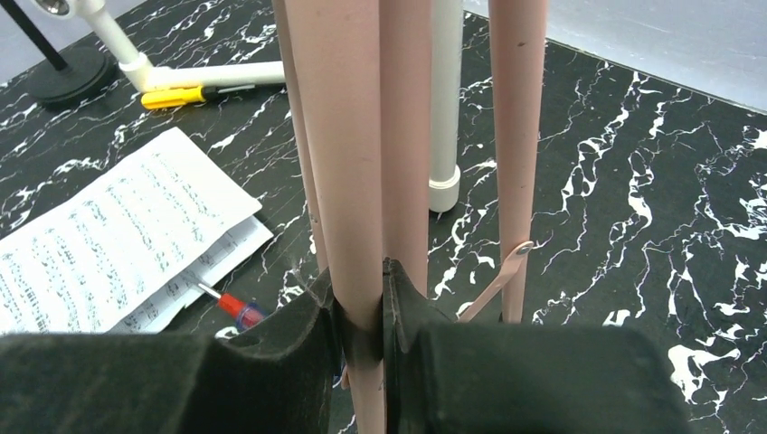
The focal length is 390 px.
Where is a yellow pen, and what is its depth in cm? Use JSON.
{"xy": [174, 97], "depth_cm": 48.6}
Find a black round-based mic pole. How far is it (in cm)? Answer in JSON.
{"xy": [68, 79], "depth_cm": 52.6}
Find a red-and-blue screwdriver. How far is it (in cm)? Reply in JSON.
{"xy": [246, 312], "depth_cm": 33.3}
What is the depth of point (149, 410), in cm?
2.9
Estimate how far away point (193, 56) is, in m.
0.551
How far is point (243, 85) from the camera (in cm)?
48.8
